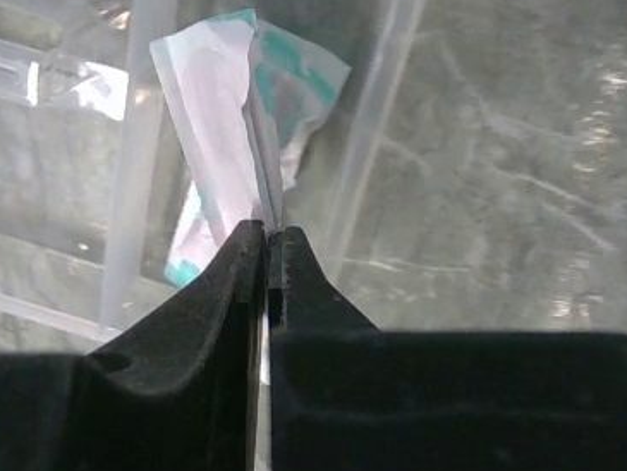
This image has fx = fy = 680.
Q: depth from camera for pixel (505, 21)
A: roughly 157 mm
Q: Distance of pixel (407, 140) from camera < 100 mm? (Y/N)
A: N
Q: How far back from the lens is pixel (401, 286)?
A: roughly 202 mm
Q: If I drew a straight line from pixel (160, 251) to pixel (593, 167), how long would it be?
A: roughly 126 mm
Q: What's the z-distance of pixel (160, 251) from the camera?
A: roughly 209 mm
Q: What's the length of the vector from pixel (602, 188) to pixel (407, 140)?
A: roughly 52 mm
Q: Measure pixel (423, 244) to pixel (401, 286), straight line.
A: roughly 16 mm
Q: Report the depth value at pixel (602, 188).
A: roughly 176 mm
